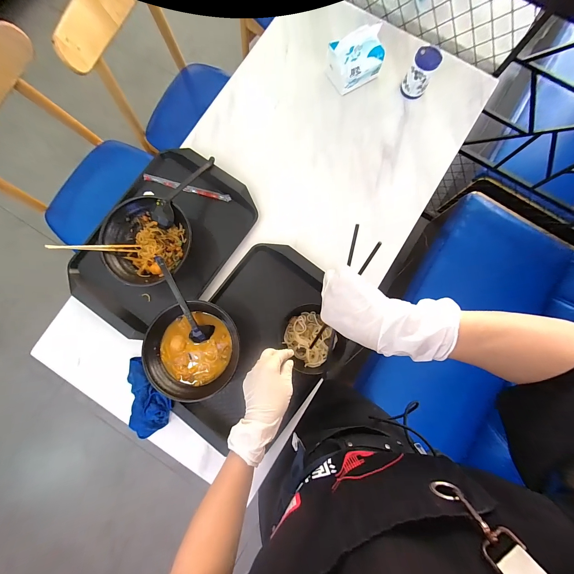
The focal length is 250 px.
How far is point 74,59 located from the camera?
0.64 meters

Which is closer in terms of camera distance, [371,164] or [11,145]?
[371,164]

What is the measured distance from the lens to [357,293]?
28.4cm

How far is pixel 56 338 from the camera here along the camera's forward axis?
0.56 metres

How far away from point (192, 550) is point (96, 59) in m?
1.09

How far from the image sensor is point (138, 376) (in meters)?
0.54

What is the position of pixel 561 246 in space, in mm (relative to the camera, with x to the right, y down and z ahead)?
(994, -145, 897)

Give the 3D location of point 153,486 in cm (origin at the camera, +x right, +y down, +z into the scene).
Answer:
(-69.1, 103.3, 128.5)

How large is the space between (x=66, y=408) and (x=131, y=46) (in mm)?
2071

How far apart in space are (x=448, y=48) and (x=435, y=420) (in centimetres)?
100.9

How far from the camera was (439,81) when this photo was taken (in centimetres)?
64.1

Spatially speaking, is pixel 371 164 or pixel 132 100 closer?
pixel 371 164

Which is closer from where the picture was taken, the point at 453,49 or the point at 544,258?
the point at 453,49

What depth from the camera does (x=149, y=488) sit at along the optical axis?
4.196ft

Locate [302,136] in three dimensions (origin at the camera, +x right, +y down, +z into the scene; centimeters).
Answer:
(3.7, -35.9, 59.3)

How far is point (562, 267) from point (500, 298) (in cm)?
21.1

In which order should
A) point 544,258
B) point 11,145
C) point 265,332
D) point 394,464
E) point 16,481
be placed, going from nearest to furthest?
1. point 394,464
2. point 265,332
3. point 544,258
4. point 11,145
5. point 16,481

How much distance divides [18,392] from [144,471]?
0.86 m

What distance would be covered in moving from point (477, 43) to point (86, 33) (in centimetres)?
100.1

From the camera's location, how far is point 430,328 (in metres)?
0.25

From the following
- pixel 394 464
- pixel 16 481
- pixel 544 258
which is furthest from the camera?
pixel 16 481

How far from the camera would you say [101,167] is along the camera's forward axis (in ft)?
3.09

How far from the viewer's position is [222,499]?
319 millimetres
